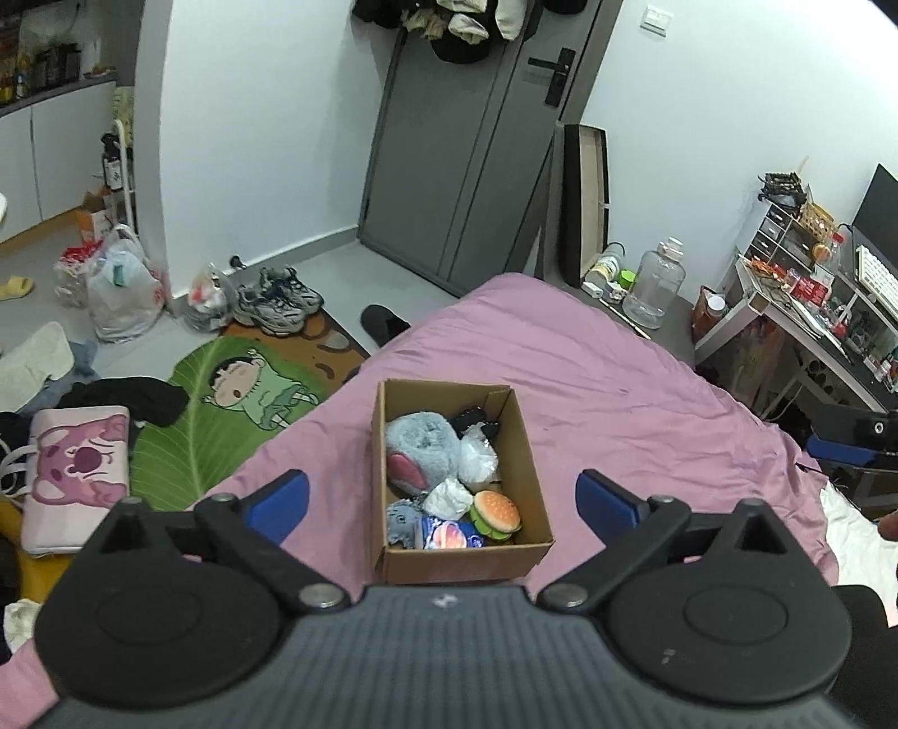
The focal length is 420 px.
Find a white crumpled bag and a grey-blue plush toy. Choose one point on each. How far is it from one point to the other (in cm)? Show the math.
White crumpled bag: pixel (477, 457), depth ≈ 44.2 cm
Grey-blue plush toy: pixel (418, 448), depth ≈ 42.7 cm
Difference in the image plane ≈ 6.3 cm
Depth difference = 44.2 − 42.7 = 1.5 cm
Distance = √(difference in the image plane² + depth difference²) = √(6.3² + 1.5²) = 6.5 cm
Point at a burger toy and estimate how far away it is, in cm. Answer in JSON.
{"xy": [496, 513], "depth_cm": 41.1}
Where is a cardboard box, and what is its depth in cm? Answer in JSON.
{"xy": [533, 493], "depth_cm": 40.4}
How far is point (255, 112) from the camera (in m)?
1.001
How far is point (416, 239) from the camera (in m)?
1.656
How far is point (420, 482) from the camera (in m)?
0.428
